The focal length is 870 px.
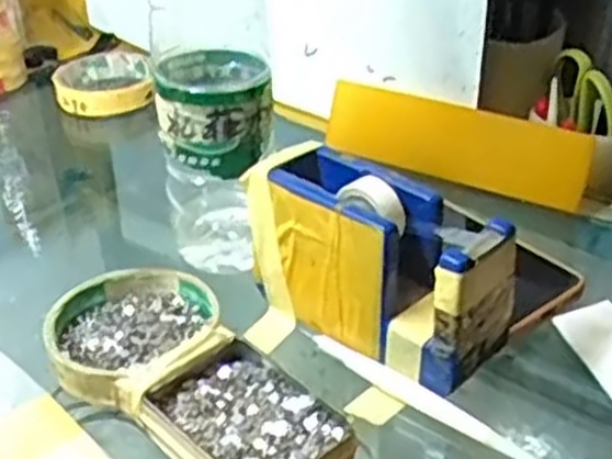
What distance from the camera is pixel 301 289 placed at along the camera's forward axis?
1.458 ft

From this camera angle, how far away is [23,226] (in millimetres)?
828

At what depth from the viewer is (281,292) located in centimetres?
45.7

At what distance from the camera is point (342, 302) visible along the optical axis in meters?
0.427

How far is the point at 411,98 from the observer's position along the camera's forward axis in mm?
597

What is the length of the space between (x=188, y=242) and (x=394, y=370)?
0.525ft

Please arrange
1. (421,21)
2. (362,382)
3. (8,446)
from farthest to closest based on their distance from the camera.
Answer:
(421,21) > (362,382) > (8,446)

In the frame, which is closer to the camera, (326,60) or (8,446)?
(8,446)

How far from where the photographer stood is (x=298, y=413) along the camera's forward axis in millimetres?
389

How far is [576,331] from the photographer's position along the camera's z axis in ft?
1.442

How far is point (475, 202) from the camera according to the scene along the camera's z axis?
0.587 meters

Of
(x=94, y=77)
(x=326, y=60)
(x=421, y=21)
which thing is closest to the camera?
(x=421, y=21)

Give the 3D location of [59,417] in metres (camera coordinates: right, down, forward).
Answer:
(-0.109, 0.084, 0.391)

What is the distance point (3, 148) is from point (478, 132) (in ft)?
1.411

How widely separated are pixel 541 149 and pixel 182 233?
234 millimetres

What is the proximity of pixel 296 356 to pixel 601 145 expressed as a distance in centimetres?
25.6

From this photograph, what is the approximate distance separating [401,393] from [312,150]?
0.133 metres

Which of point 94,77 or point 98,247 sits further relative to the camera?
point 98,247

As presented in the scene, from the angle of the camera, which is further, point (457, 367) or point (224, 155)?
point (224, 155)

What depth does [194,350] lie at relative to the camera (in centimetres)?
41.3

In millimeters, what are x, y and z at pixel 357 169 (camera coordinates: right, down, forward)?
(26, -30, 435)

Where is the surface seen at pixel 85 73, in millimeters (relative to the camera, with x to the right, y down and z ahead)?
(-189, -134, 754)

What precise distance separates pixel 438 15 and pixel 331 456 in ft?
1.046
